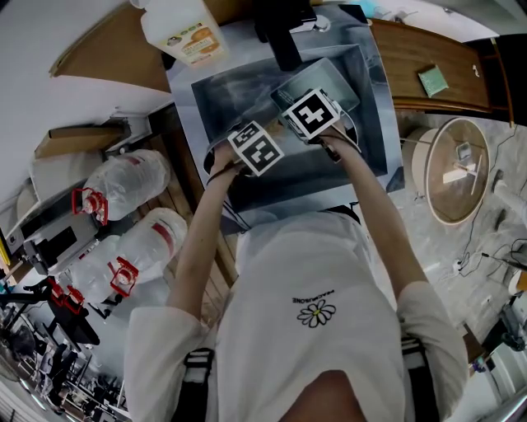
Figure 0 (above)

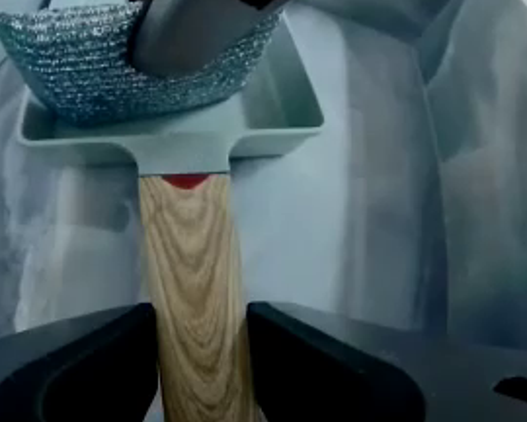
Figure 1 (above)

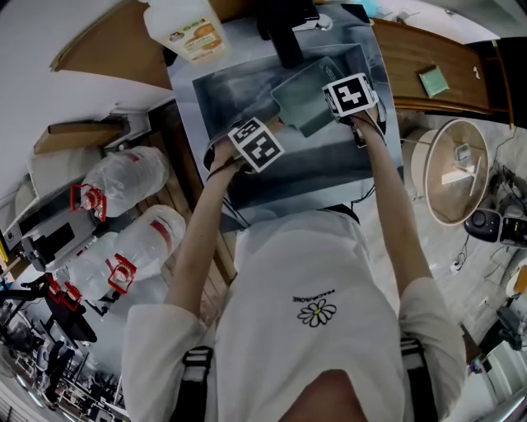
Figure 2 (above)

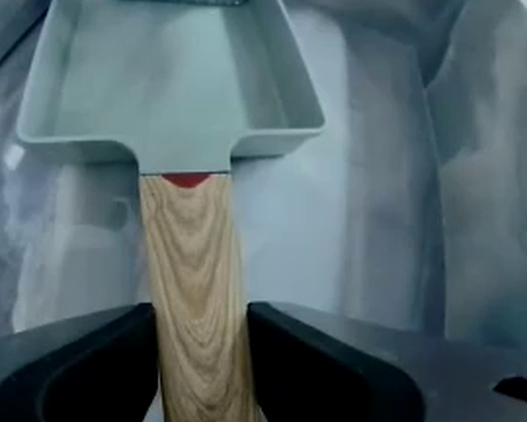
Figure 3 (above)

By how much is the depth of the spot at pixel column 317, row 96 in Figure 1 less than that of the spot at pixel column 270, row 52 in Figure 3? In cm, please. 3 cm.
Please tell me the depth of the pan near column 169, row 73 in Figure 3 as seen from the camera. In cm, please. 18 cm.
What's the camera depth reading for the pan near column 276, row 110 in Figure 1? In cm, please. 19 cm.
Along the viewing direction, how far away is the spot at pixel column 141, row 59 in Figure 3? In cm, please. 17 cm.
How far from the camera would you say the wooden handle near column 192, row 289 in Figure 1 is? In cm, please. 10 cm.
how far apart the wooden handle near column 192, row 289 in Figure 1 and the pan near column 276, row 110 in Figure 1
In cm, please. 13 cm.
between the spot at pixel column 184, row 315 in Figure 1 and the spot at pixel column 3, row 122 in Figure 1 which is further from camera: The spot at pixel column 3, row 122 in Figure 1.
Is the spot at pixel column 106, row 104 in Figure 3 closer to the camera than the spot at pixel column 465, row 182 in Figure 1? Yes.
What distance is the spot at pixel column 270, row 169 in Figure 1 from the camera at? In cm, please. 18 cm.
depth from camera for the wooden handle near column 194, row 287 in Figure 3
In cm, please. 10 cm.
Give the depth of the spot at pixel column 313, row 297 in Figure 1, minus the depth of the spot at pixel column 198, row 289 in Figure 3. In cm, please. 6 cm.
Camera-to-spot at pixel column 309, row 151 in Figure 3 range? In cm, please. 19 cm.
